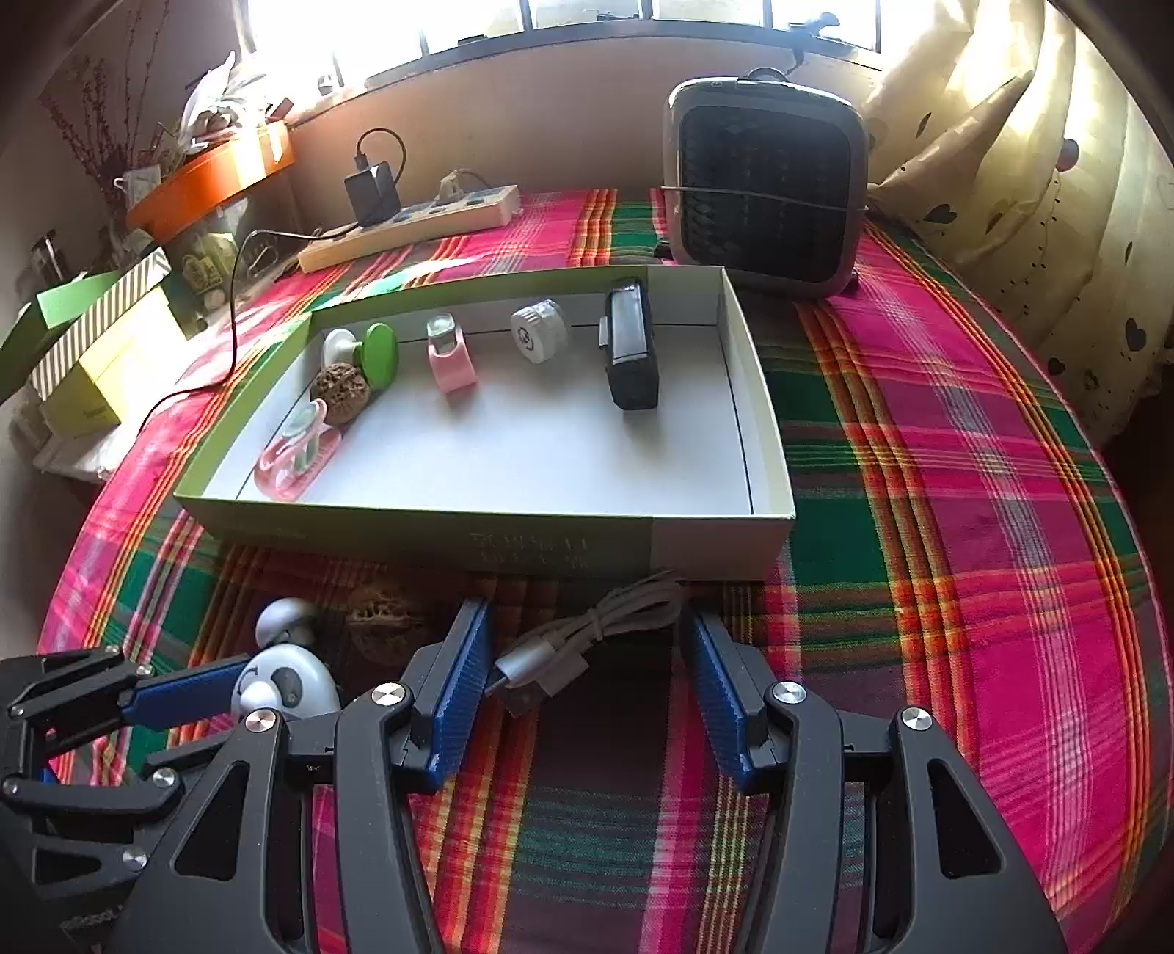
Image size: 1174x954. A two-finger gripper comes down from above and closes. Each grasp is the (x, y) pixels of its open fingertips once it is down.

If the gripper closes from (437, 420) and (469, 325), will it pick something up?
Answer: No

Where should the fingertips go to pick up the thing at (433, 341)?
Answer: [[418, 379], [492, 353]]

